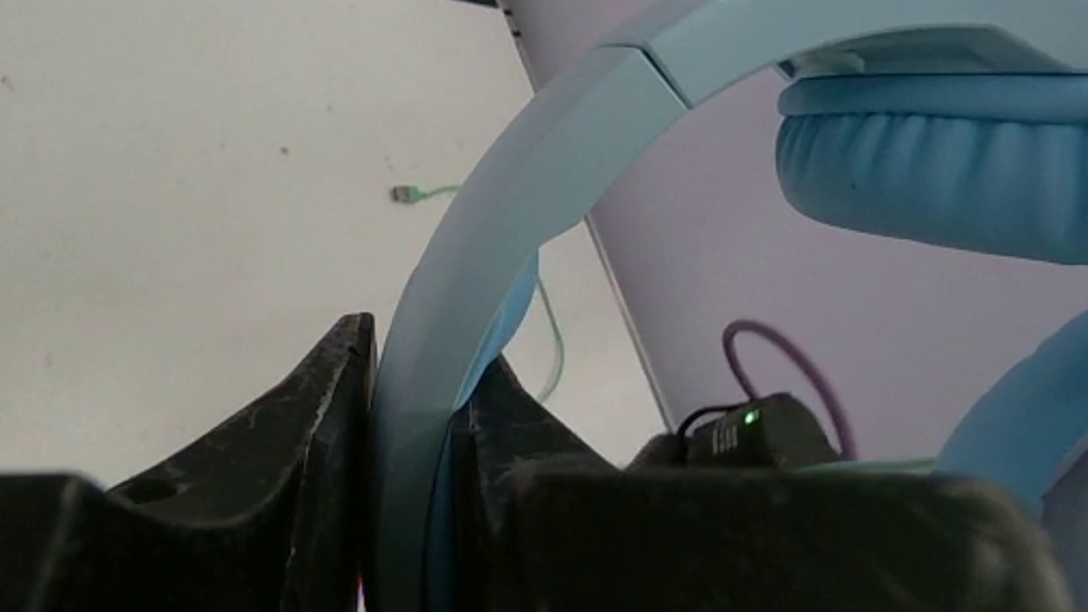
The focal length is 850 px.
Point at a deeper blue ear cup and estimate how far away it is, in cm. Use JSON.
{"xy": [1028, 167], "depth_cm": 10.4}
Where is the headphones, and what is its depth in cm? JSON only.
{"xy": [957, 33], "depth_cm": 10.1}
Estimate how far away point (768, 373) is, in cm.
89.9
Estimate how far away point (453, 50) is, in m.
0.887
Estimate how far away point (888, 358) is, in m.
0.825
